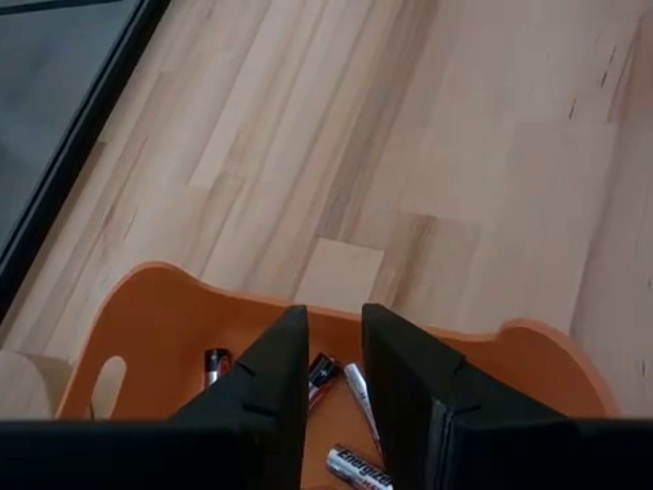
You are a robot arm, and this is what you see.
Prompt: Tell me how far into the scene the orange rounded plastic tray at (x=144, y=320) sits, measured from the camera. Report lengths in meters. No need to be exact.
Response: 0.21 m

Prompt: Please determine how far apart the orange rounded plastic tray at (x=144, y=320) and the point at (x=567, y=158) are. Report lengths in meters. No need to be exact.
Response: 0.23 m

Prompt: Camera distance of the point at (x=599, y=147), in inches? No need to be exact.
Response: 9 in

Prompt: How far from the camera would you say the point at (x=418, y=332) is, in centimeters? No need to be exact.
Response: 9 cm

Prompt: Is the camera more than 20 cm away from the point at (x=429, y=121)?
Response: Yes

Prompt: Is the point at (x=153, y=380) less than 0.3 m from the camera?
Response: Yes

